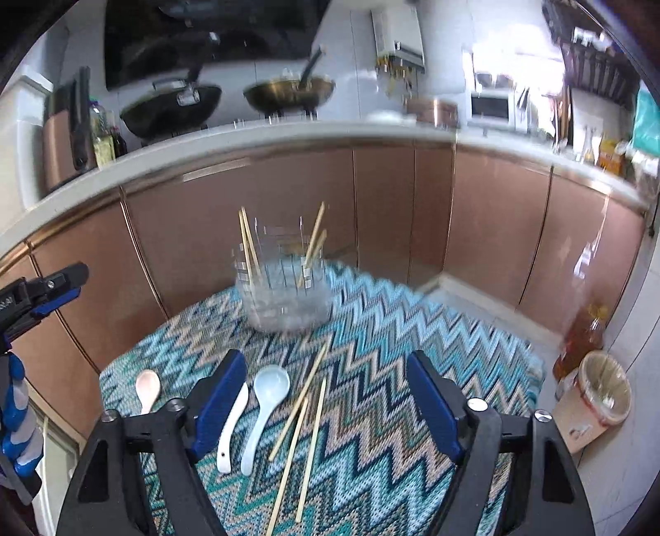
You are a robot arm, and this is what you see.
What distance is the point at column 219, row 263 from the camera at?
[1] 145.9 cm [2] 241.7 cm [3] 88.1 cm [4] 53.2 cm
[4] 53.2 cm
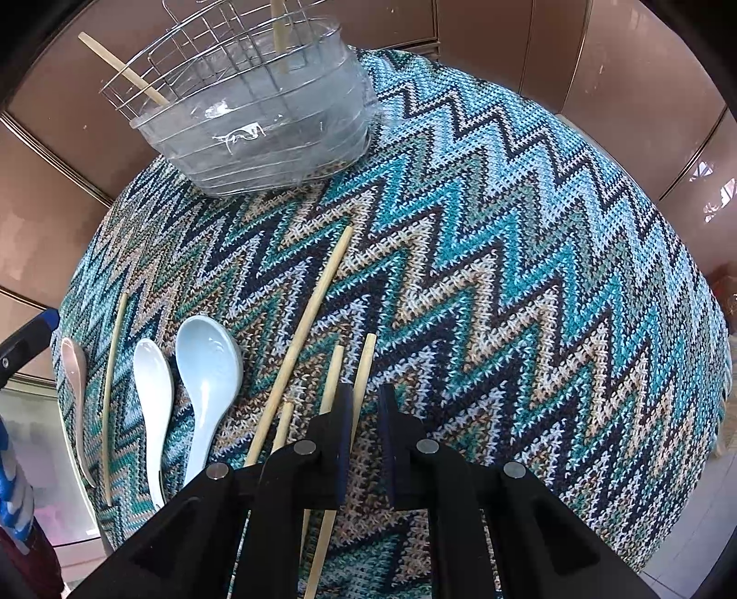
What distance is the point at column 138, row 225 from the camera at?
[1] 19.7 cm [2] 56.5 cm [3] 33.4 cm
[1] 19.7 cm
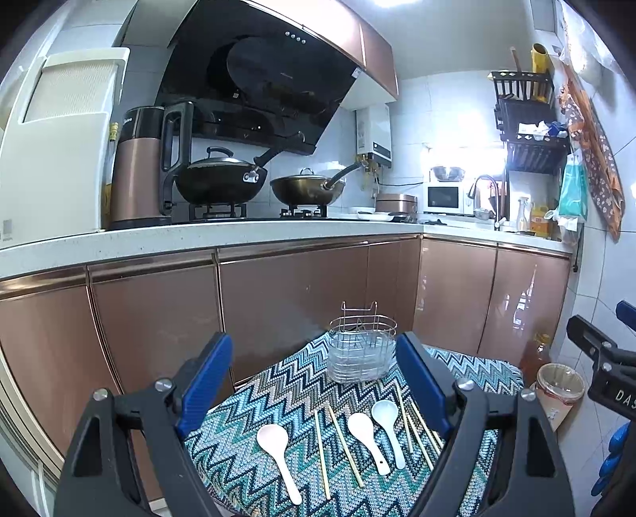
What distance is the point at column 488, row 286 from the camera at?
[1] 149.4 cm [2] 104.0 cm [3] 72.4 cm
[2] 104.0 cm
